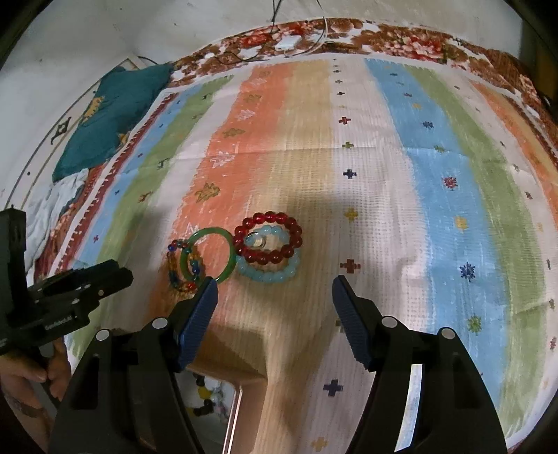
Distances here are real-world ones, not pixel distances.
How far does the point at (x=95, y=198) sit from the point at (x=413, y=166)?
66.6 centimetres
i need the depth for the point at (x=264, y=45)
59.2 centimetres
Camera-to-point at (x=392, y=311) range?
16.1 centimetres
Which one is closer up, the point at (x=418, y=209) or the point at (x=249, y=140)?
the point at (x=418, y=209)
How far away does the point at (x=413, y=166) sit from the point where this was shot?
22.9 centimetres
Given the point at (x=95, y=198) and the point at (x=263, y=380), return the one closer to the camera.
the point at (x=263, y=380)
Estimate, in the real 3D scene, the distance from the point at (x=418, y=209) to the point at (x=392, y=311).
11.8 centimetres
